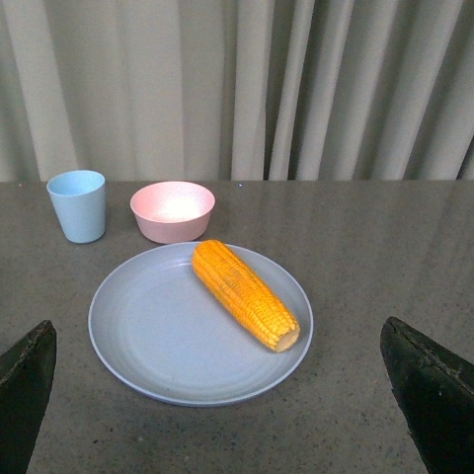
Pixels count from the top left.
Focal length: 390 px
Operator: Tell me the distance from the viewpoint to the light blue cup. In centimeters, please.
Robot: 52.0
Operator: What's the 3D distance the light blue cup located at (82, 206) to the plate located at (161, 333), in centimeters?
Robot: 21.1
Operator: What would you say the width of the corn is, in centimeters?
Robot: 4.7
Operator: How wide should I open the fingers to get around the light blue cup, in centimeters?
Robot: 6.8
Operator: What depth does the camera see the plate at, in centimeters?
Robot: 40.9
Operator: The length of the light blue cup is what, in centimeters?
Robot: 10.4
Operator: Which is further off, the corn or the pink bowl?
Robot: pink bowl
